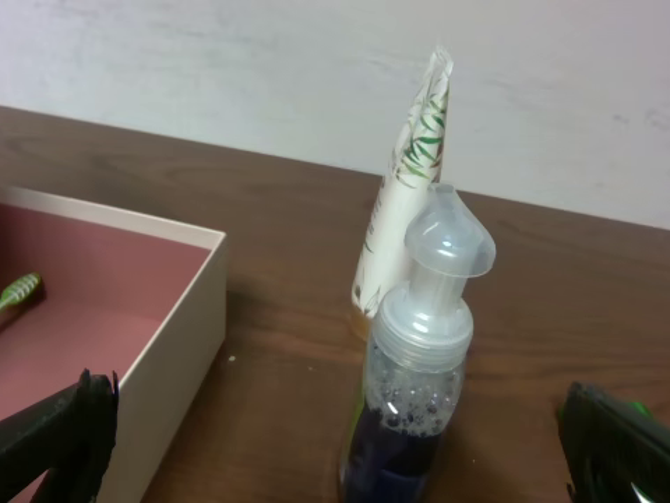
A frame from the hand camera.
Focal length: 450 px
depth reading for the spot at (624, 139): 0.52 m
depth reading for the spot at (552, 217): 0.57 m
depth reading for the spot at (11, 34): 0.55 m
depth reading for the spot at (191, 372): 0.27 m
